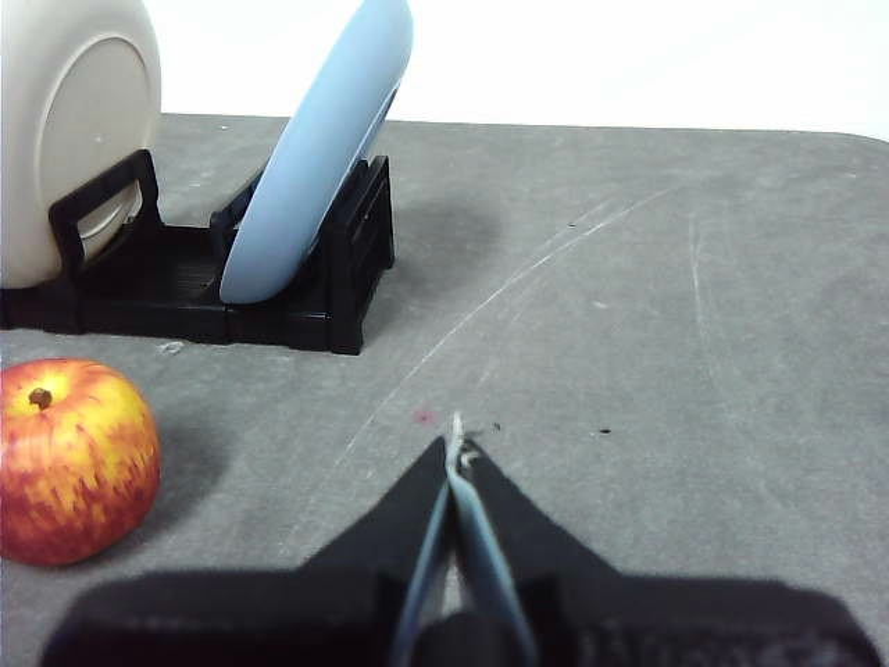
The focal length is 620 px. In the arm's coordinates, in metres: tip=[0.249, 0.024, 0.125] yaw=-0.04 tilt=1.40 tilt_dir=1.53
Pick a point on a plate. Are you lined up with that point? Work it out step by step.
Plate: pixel (328, 135)
Spot straight below the gripper: below the picture
Error right in the picture ≈ -0.057 m
Error up in the picture ≈ 0.172 m
Picture right, in the arm's axes = (cos(yaw), sin(yaw)) = (cos(-0.04), sin(-0.04)) = (0.999, -0.040)
Picture up, in the arm's axes = (-sin(yaw), cos(yaw)) = (0.040, 0.999)
Move = error right × picture right + error up × picture up = -0.057 × (0.999, -0.040) + 0.172 × (0.040, 0.999) = (-0.050, 0.174) m
Target = tip + move = (0.249, 0.024) + (-0.050, 0.174) = (0.199, 0.198) m
Distance to move = √((-0.050)² + 0.174²) = 0.181 m
Lined up (within 0.02 m)? 0.181 ≥ 0.02, so no
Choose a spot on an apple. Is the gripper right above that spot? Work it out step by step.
Apple: pixel (81, 455)
Spot straight below the gripper: below the picture
Error right in the picture ≈ -0.125 m
Error up in the picture ≈ 0.060 m
Picture right, in the arm's axes = (cos(yaw), sin(yaw)) = (cos(-0.04), sin(-0.04)) = (0.999, -0.040)
Picture up, in the arm's axes = (-sin(yaw), cos(yaw)) = (0.040, 0.999)
Move = error right × picture right + error up × picture up = -0.125 × (0.999, -0.040) + 0.060 × (0.040, 0.999) = (-0.122, 0.065) m
Target = tip + move = (0.249, 0.024) + (-0.122, 0.065) = (0.127, 0.089) m
Distance to move = √((-0.122)² + 0.065²) = 0.138 m
Lined up (within 0.02 m)? 0.138 ≥ 0.02, so no
